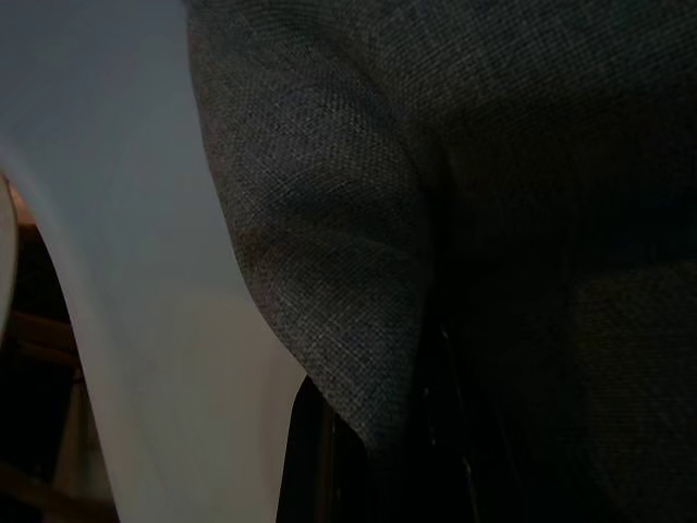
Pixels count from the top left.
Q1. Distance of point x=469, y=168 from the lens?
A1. 7.7 cm, roughly.

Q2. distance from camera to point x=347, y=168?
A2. 7.7 cm.

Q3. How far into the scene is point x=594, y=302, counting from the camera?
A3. The camera is 7.6 cm from point x=594, y=302.

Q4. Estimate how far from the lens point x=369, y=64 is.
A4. 7.8 cm from the camera.

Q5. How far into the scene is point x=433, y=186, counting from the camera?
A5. Approximately 8.3 cm.

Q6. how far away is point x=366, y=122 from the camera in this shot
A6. It's roughly 7.7 cm from the lens.

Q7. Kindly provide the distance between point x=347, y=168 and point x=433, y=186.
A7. Around 1.7 cm.

